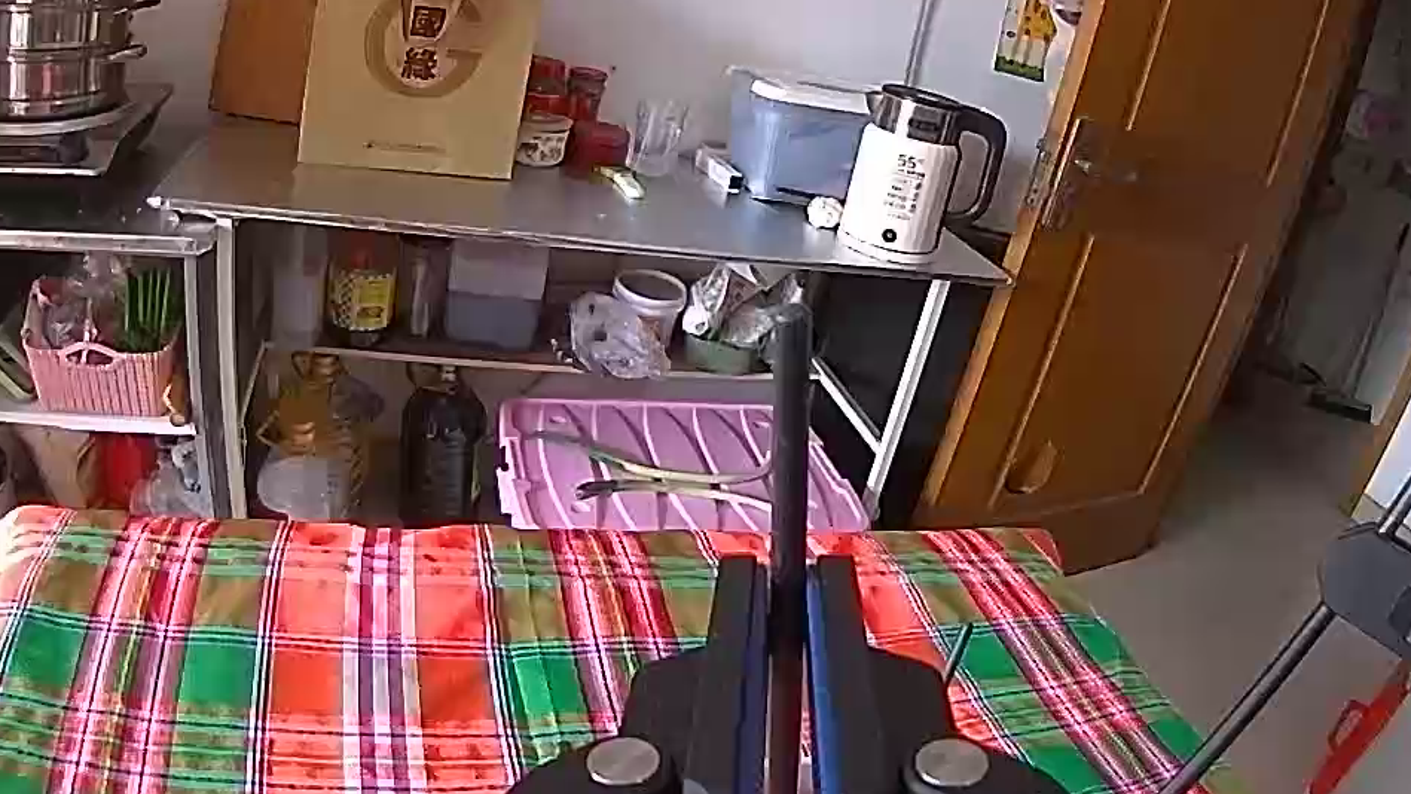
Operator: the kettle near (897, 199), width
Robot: The kettle near (897, 199): about 21.5cm.
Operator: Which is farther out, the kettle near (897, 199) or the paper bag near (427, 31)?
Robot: Probably the kettle.
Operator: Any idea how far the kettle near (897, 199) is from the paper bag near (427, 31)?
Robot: Close to 68.8cm.
